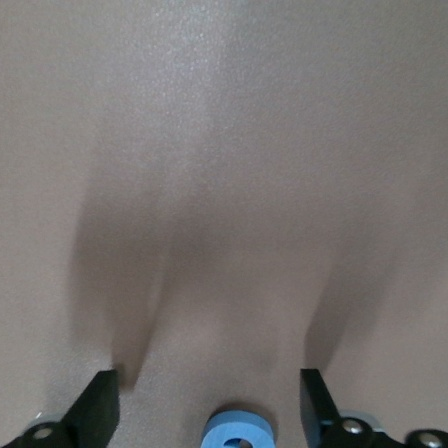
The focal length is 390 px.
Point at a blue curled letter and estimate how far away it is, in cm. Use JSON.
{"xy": [230, 427], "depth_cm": 15.6}
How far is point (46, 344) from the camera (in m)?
0.155
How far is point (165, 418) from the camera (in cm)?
16.3
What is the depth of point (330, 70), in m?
0.143
